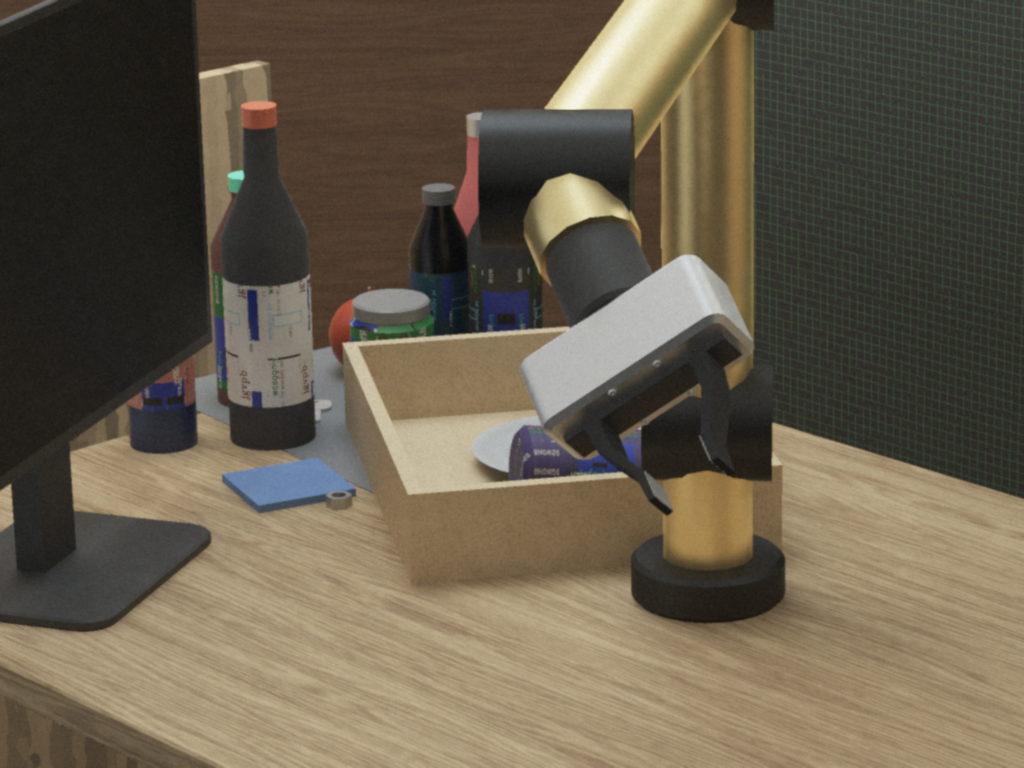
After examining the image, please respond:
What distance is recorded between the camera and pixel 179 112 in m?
2.84

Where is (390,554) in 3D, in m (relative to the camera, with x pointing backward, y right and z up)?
(-2.751, -0.098, -0.137)

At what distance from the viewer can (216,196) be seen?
11.358ft

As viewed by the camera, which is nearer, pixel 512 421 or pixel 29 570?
pixel 29 570

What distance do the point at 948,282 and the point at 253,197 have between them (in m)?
0.71

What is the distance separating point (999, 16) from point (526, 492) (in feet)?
2.47

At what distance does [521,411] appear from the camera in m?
3.07

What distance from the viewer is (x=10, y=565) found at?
2.72m

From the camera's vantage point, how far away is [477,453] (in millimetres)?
2924

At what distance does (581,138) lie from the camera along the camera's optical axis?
7.269 feet

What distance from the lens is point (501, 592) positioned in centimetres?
266.8

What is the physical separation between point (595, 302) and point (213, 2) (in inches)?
137.71

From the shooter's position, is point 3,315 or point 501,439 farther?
point 501,439

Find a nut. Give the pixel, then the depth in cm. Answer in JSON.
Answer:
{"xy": [338, 500], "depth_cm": 284.7}

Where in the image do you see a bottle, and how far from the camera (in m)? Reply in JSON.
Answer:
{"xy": [267, 300], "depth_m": 2.950}

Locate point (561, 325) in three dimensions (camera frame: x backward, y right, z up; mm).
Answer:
(-5748, 83, 98)

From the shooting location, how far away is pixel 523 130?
2.22 metres

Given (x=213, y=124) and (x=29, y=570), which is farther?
(x=213, y=124)

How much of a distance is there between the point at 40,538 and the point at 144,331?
21.5cm
